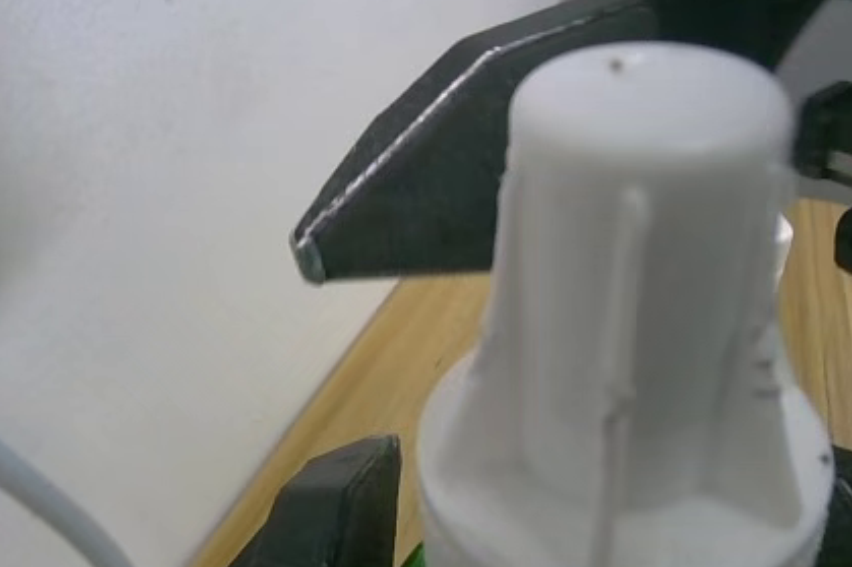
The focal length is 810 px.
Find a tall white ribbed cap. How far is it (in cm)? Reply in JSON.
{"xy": [690, 439], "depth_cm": 5.6}
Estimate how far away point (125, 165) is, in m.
0.220
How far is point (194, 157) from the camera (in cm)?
24.6
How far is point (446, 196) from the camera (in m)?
0.079
